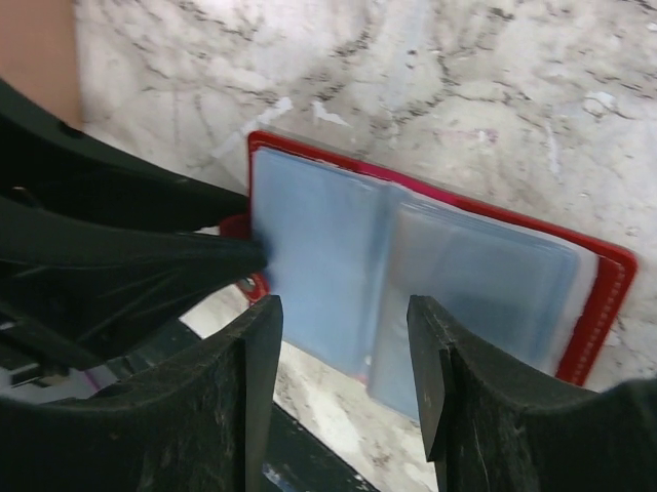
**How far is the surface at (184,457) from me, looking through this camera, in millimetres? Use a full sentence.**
The z-distance from the camera to the surface at (184,457) is 68 mm.

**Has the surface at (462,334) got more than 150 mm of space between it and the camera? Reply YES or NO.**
NO

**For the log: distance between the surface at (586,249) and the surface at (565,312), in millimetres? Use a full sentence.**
Going straight from the surface at (586,249) to the surface at (565,312) covers 21 mm.

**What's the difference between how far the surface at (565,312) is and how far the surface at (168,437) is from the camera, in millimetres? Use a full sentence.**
The distance from the camera to the surface at (565,312) minus the distance to the surface at (168,437) comes out to 71 mm.

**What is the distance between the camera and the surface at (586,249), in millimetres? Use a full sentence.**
The depth of the surface at (586,249) is 130 mm.

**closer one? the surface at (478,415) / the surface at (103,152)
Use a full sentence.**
The surface at (478,415) and the surface at (103,152) differ in depth, and the closer of them is the surface at (478,415).

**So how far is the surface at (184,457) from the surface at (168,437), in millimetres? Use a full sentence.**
The estimated distance from the surface at (168,437) to the surface at (184,457) is 7 mm.

